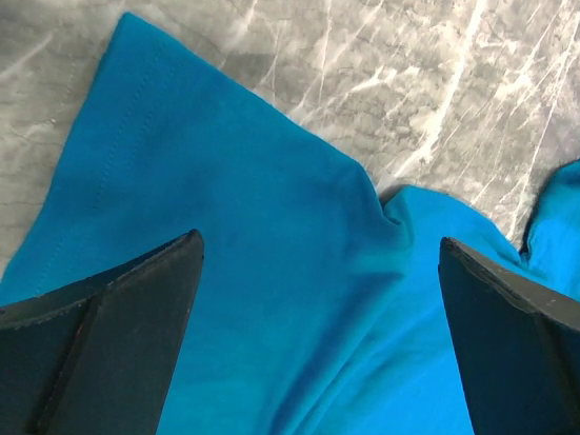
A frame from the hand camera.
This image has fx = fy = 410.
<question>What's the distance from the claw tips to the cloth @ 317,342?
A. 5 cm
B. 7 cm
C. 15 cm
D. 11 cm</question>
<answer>D</answer>
